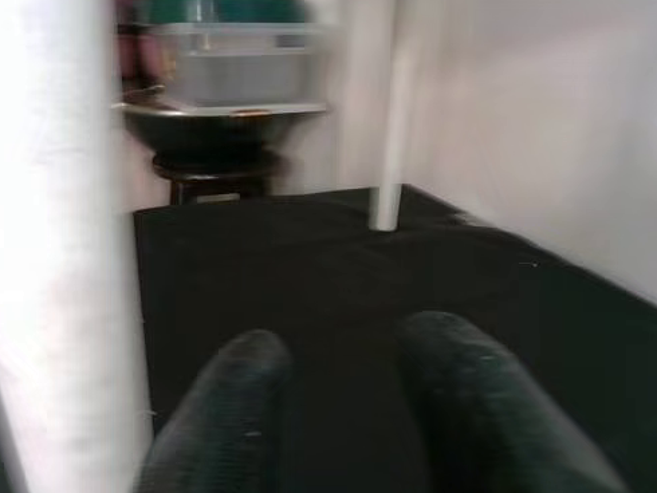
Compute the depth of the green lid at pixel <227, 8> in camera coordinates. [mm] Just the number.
877

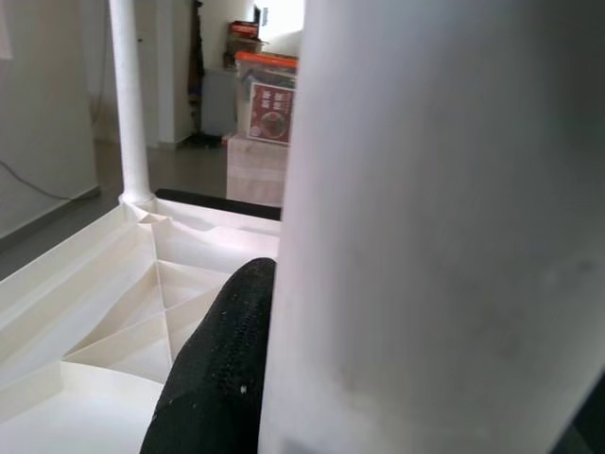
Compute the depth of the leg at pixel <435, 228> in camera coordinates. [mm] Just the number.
48

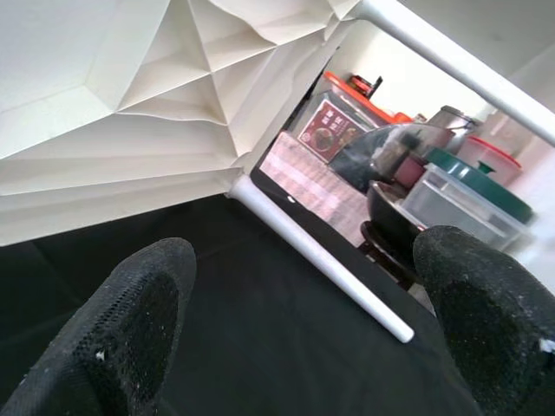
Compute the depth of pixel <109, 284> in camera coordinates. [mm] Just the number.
70

